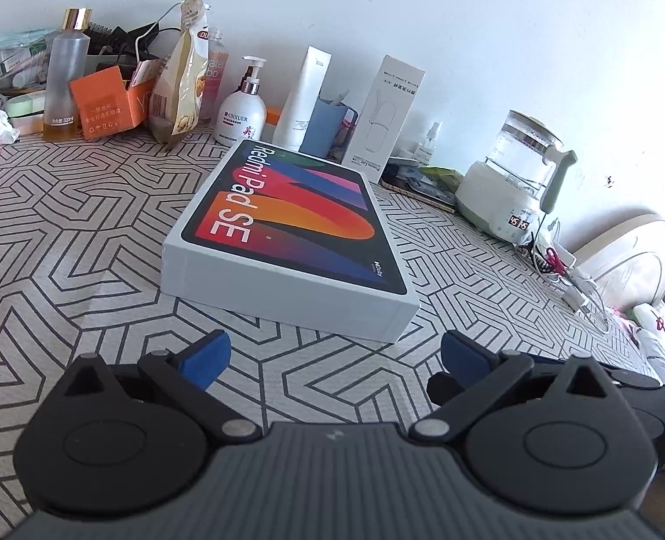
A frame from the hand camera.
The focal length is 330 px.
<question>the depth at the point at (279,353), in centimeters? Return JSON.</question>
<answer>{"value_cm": 19.9}</answer>
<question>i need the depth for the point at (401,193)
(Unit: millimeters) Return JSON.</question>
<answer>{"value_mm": 558}</answer>
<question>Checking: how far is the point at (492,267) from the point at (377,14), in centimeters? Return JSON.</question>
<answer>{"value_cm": 48.9}</answer>
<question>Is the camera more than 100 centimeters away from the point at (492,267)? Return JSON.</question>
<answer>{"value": false}</answer>
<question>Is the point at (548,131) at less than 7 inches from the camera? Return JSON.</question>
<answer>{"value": false}</answer>
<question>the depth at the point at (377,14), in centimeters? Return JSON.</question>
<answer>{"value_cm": 46.1}</answer>
